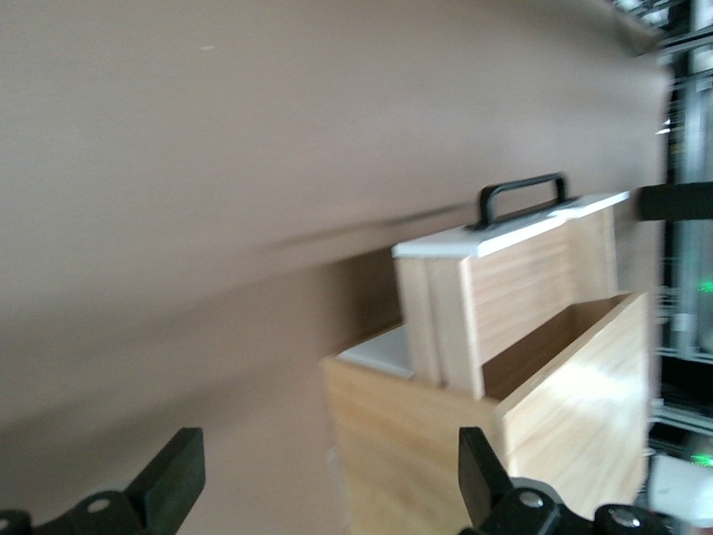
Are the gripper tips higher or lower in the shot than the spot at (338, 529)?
higher

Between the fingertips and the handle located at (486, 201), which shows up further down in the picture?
the fingertips

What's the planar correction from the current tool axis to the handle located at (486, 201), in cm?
12.1 cm right, 10.6 cm up

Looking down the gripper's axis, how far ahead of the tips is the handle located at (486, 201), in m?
0.227 m

